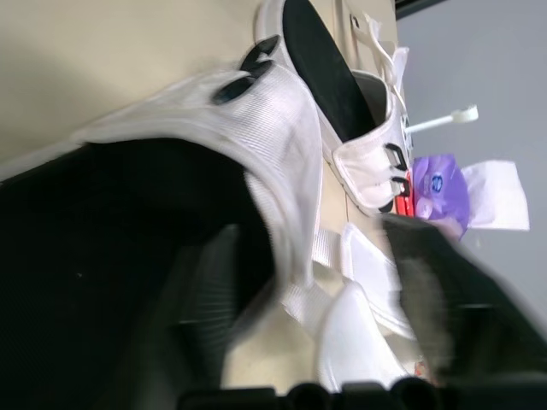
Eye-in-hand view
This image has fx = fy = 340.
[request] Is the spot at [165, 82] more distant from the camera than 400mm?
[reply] nope
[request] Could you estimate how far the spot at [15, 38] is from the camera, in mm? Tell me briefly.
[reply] The camera is separated from the spot at [15, 38] by 111mm.
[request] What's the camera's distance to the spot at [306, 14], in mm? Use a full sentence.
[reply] The distance between the camera and the spot at [306, 14] comes out to 258mm.
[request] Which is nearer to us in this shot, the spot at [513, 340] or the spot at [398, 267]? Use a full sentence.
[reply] Depth-wise, of the spot at [513, 340] and the spot at [398, 267], the nearer is the spot at [513, 340].
